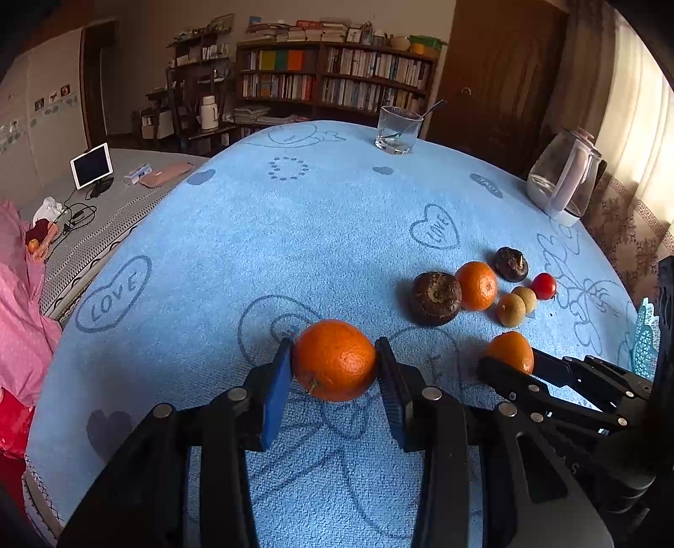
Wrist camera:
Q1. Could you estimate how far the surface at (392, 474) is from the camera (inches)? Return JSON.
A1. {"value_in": 4.1}

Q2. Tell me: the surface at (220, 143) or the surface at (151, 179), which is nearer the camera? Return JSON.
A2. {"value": "surface at (151, 179)"}

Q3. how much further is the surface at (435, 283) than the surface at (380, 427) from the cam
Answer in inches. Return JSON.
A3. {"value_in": 2.0}

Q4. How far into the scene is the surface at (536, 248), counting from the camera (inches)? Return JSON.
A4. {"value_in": 10.7}

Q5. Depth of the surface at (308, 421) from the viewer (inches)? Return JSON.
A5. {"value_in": 4.8}

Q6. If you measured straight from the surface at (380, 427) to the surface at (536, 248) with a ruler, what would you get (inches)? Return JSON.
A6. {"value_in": 12.4}

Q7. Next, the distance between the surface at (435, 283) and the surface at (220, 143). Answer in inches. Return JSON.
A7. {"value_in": 84.5}

